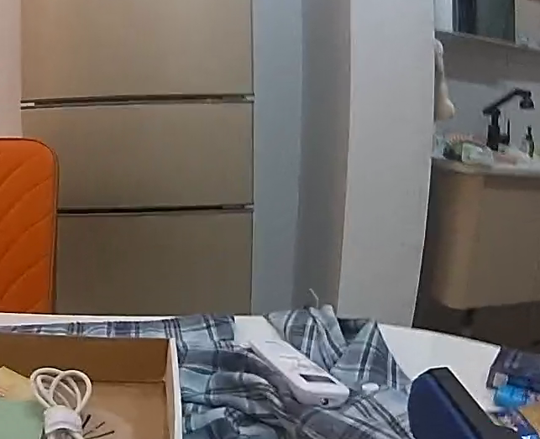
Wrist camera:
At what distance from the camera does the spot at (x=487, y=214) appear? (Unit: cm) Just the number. 136.2
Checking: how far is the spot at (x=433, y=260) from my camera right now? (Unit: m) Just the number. 1.497
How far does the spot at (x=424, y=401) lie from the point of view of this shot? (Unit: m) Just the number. 0.100
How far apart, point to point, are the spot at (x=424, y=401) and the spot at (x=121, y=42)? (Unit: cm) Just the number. 109.0
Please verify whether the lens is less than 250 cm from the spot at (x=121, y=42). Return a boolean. True
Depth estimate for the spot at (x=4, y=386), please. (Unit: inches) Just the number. 12.5
